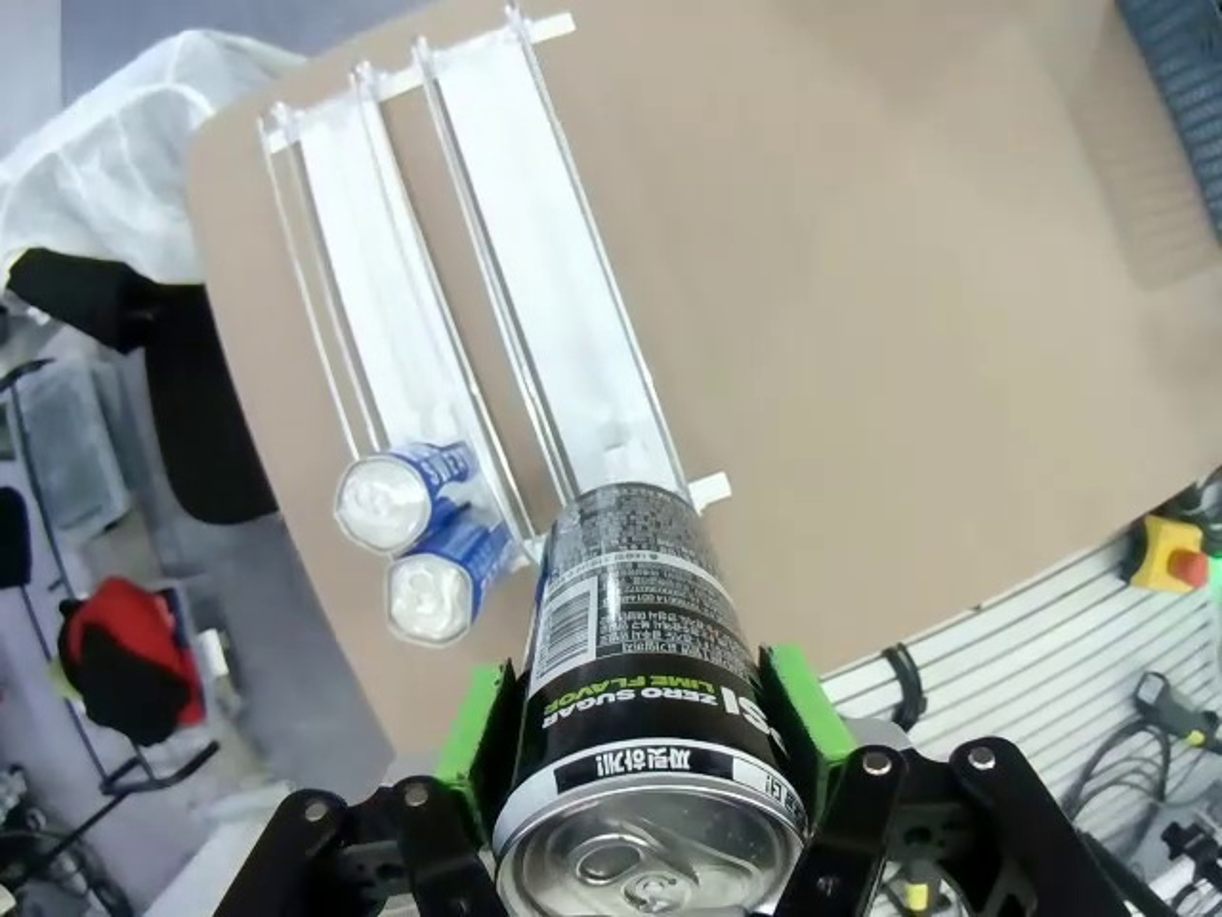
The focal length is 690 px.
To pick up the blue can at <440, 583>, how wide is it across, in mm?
About 47 millimeters across.
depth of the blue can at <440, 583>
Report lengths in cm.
It's about 34.2 centimeters away.
